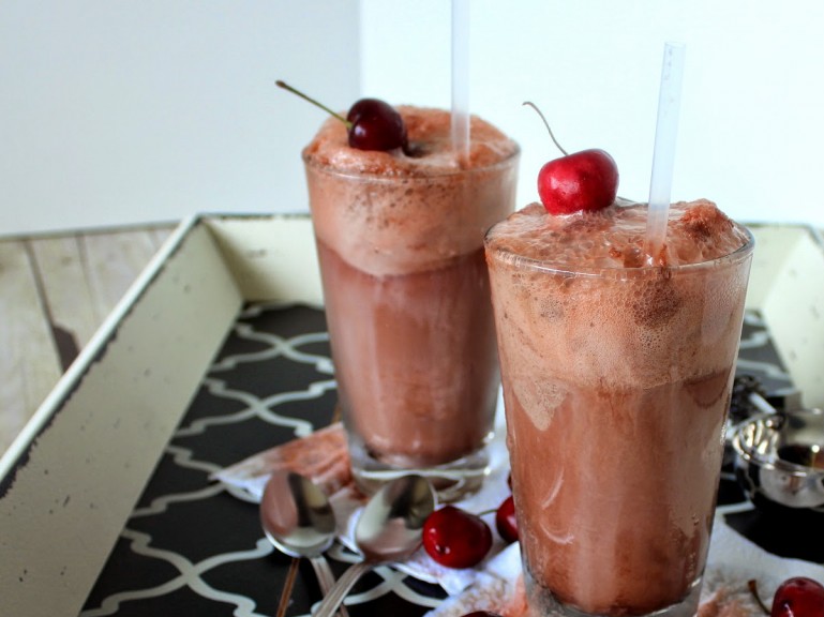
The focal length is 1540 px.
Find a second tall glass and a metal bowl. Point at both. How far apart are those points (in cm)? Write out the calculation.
Second tall glass: pixel (412, 295), depth: about 61.3 cm
Metal bowl: pixel (811, 460), depth: about 66.7 cm
Gap in the image plane: about 18.1 cm
Depth gap = 66.7 - 61.3 = 5.4 cm
Distance = sqrt(gap in the image plane^2 + depth gap^2) = sqrt(18.1^2 + 5.4^2) = 18.9 cm
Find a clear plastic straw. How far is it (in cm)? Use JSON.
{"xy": [664, 148], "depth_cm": 47.9}
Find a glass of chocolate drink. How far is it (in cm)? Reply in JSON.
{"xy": [615, 411], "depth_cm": 50.8}
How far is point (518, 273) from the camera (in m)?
0.497
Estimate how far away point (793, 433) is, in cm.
67.3
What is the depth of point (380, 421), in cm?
64.8
